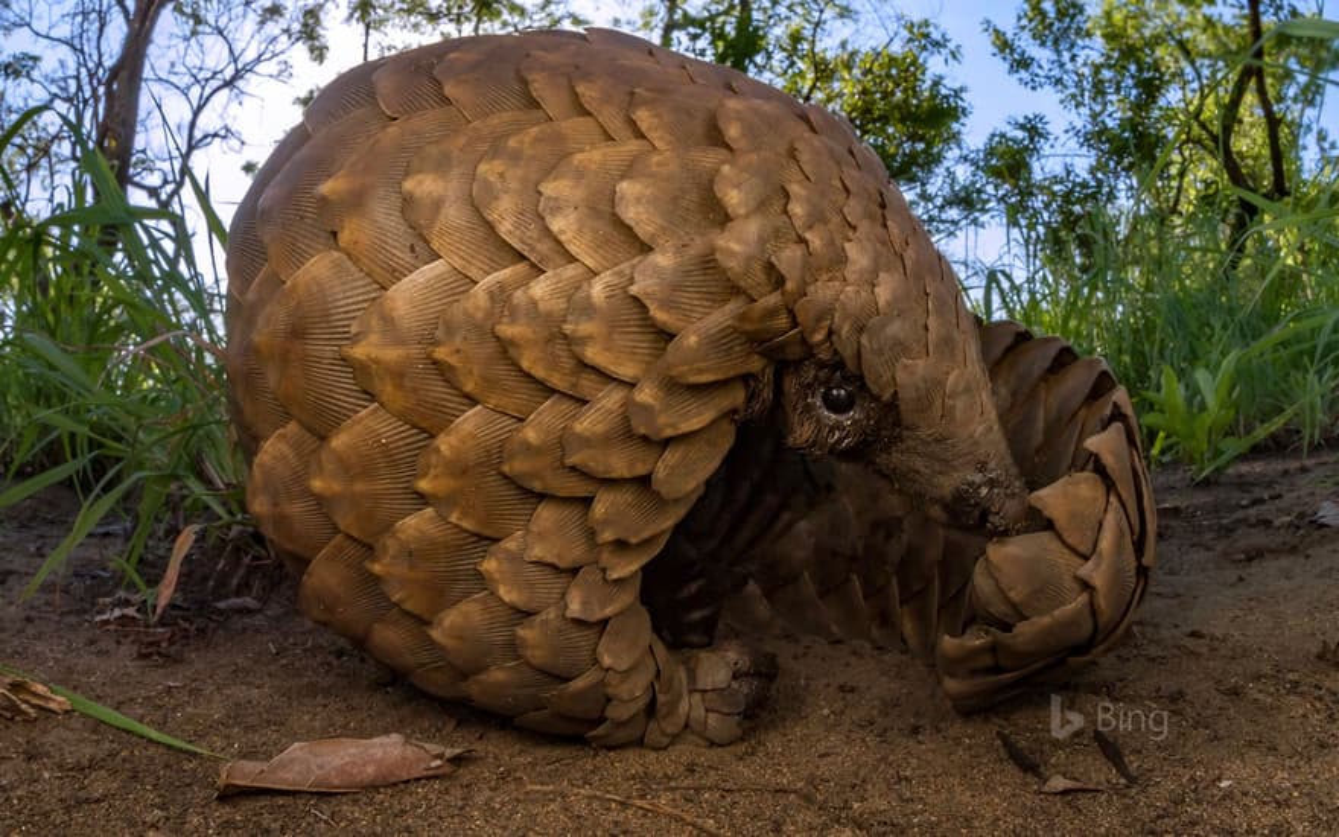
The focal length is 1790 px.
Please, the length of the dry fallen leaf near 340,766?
0.095 m

